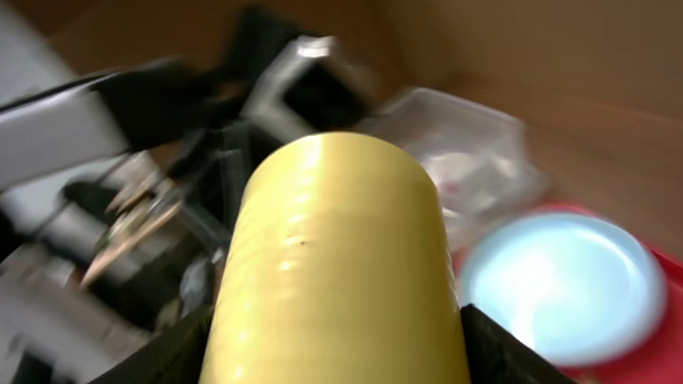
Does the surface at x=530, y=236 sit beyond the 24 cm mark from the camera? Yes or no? yes
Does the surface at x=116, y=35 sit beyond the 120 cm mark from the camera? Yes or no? no
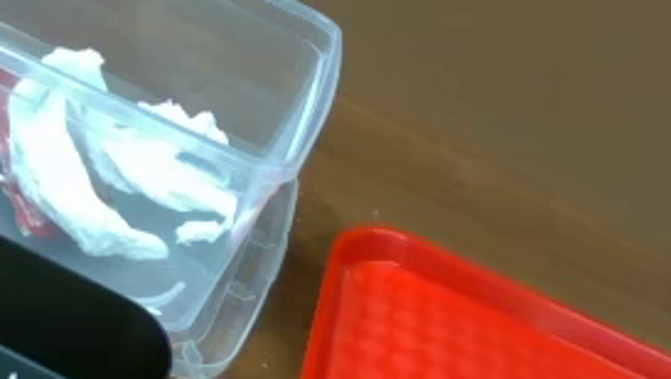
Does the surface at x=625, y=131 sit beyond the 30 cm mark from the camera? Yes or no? yes
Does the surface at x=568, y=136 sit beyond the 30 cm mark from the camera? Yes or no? yes
